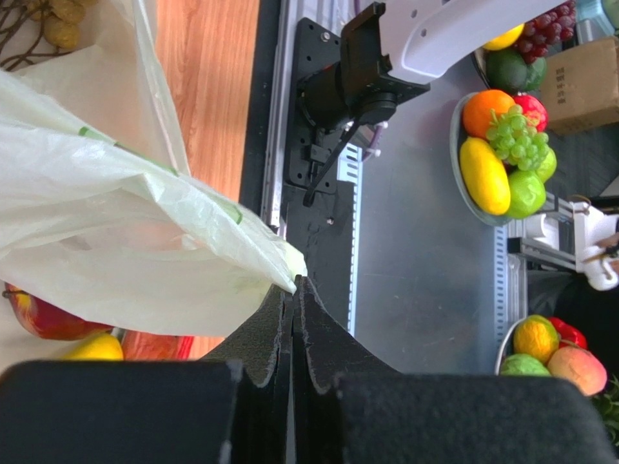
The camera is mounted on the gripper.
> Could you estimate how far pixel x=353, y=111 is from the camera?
~424 millimeters
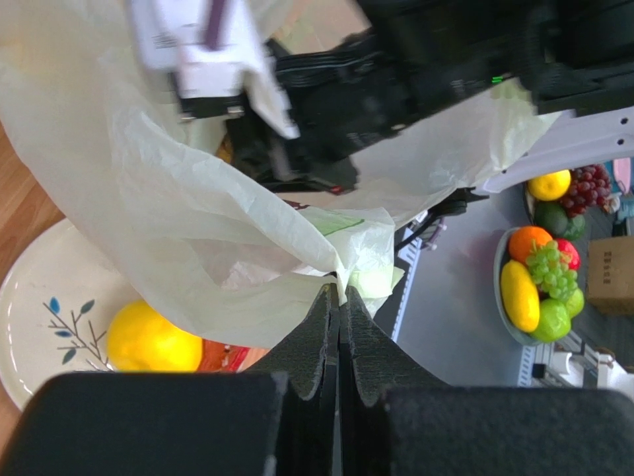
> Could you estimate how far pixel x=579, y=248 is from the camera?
~2986 millimeters
